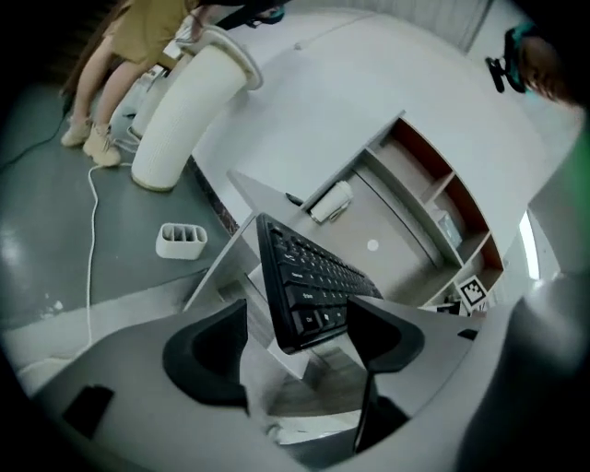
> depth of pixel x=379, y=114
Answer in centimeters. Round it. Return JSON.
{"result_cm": 50}
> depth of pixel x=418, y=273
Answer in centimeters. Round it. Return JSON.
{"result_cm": 50}
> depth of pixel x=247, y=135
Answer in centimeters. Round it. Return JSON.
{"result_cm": 71}
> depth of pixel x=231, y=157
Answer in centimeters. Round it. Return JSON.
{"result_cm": 75}
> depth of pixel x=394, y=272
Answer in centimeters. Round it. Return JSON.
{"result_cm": 54}
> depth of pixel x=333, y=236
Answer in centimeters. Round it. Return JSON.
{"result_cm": 61}
